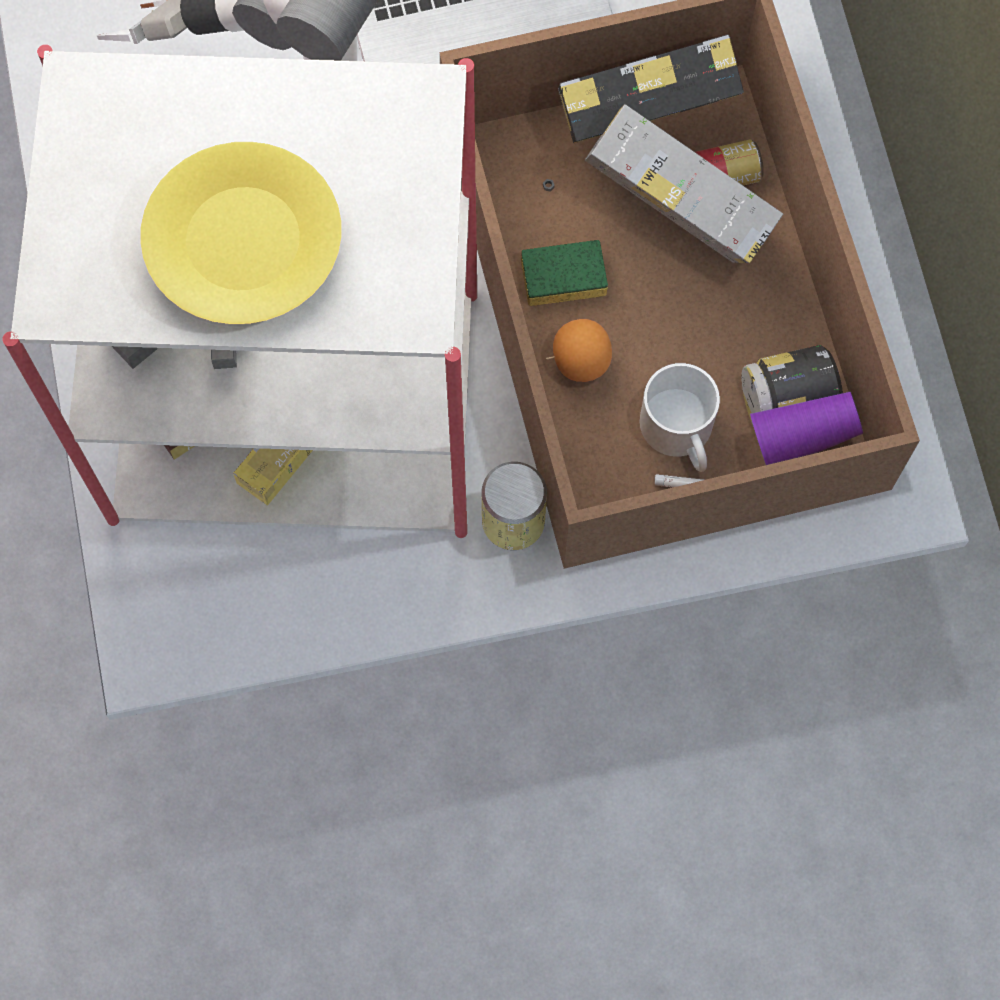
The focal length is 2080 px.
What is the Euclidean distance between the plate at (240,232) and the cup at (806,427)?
0.73 m

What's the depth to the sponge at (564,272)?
2.50 m

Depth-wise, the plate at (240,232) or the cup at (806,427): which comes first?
the plate

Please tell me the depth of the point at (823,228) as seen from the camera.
2.42 m

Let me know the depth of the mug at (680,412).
2.47 m

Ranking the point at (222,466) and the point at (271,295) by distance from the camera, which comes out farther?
the point at (222,466)

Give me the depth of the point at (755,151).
2.53 m

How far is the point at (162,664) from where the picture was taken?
2.38 m

